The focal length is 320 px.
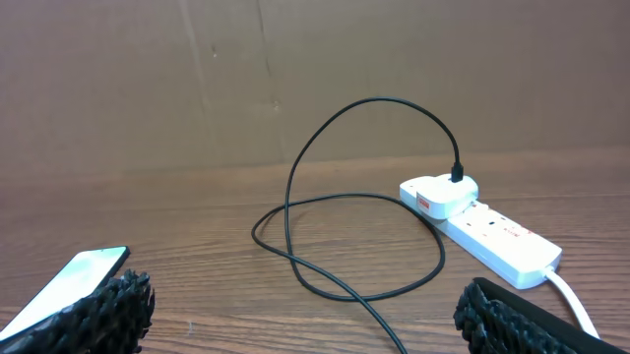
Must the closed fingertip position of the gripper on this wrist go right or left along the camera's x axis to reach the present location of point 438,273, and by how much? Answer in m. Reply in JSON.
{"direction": "right", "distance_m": 0.134}

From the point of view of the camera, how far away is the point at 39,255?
1.522 feet

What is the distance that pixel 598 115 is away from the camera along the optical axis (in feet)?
1.78

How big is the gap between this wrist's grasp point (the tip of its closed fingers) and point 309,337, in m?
0.22

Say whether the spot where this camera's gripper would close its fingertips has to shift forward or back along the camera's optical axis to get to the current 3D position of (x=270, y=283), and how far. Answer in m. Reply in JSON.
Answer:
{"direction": "forward", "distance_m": 0.259}

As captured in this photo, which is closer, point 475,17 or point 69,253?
point 69,253

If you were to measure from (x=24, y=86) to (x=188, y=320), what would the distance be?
69.8cm

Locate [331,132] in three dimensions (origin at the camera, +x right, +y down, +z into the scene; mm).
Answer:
(37, -84, 622)

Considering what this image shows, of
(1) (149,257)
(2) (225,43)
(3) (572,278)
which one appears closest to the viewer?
(3) (572,278)

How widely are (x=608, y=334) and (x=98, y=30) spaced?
2.755ft

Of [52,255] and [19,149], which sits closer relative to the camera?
[52,255]

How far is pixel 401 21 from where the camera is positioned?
0.52m

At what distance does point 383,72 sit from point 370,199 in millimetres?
232

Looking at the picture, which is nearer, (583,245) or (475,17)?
(583,245)

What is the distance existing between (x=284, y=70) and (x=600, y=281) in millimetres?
522

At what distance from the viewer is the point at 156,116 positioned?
66.5 centimetres

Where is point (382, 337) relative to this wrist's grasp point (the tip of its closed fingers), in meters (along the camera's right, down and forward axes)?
(0.062, 0.108, 0.183)

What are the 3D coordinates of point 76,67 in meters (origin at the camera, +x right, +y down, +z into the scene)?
(-0.480, -0.220, 0.644)

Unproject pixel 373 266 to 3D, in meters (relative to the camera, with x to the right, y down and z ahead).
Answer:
(0.069, 0.103, 0.358)

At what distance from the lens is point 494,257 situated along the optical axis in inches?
12.83

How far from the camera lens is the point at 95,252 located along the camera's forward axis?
1.428ft

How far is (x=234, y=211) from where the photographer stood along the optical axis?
1.652 feet

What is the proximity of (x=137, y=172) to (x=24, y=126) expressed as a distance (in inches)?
11.21

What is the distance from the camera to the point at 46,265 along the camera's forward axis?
1.439ft

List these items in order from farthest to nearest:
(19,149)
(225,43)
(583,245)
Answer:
(19,149) > (225,43) > (583,245)

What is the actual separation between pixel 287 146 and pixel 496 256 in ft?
1.40

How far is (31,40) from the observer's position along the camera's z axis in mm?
634
